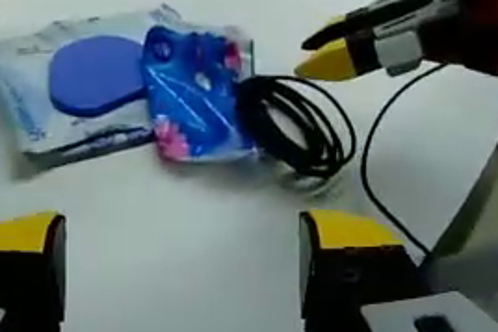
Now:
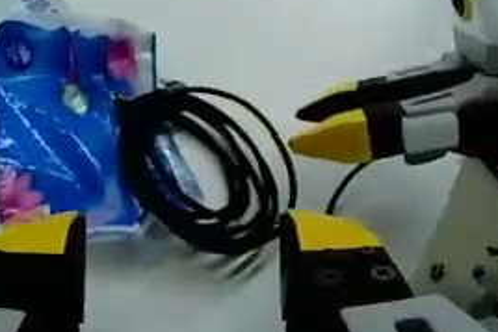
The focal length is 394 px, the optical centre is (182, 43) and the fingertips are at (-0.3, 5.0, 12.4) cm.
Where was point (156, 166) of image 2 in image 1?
[264, 119]
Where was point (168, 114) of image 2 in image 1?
[264, 93]
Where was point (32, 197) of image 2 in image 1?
[180, 137]
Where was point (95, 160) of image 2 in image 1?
[222, 116]
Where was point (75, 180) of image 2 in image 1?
[207, 129]
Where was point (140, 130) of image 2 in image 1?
[250, 97]
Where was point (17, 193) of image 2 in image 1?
[171, 135]
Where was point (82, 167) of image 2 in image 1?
[212, 121]
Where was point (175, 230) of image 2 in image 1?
[281, 158]
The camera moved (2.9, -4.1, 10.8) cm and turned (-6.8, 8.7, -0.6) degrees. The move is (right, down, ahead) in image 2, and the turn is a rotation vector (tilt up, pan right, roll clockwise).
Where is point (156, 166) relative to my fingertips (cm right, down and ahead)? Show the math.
In image 1: (264, 119)
Lens distortion: small
Corrected for the turn = (264, 119) rotated by (6.8, -8.7, 0.6) degrees = (202, 71)
Disparity in y = 71 - 166 = -95 px
Pixels from centre = 71 - 43 = 28 px
Depth = (focal length * move down - pixels from centre * move ahead) / disparity = (394 * (-4.1) - 28 * 10.8) / (-95) = (-1615.4 - 302.4) / (-95) = -1917.8 / (-95) = 20.2 cm
Right of the camera: about -1.4 cm
Down from the camera: about 6.6 cm
From the fingertips = (right, down, depth) - fingertips = (-1.4, 6.6, 20.2) - (-0.3, 5.0, 12.4) = (-1.1, 1.6, 7.8) cm
Between the fingers? no
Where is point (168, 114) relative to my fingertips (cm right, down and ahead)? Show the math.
In image 1: (264, 93)
Lens distortion: small
Corrected for the turn = (264, 93) rotated by (6.8, -8.7, 0.6) degrees = (202, 46)
Disparity in y = 46 - 114 = -68 px
Pixels from centre = 46 - 43 = 3 px
Depth = (focal length * move down - pixels from centre * move ahead) / disparity = (394 * (-4.1) - 3 * 10.8) / (-68) = (-1615.4 - 32.4) / (-68) = -1647.8 / (-68) = 24.2 cm
Right of the camera = (x - centre x) * depth / focal length = (168 - 182) * 24.2 / 394 = -0.9 cm
Down from the camera = (y - centre y) * depth / focal length = (114 - 43) * 24.2 / 394 = 4.4 cm
From the fingertips = (right, down, depth) - fingertips = (-0.9, 4.4, 24.2) - (-0.3, 5.0, 12.4) = (-0.6, -0.6, 11.8) cm
Between the fingers? no
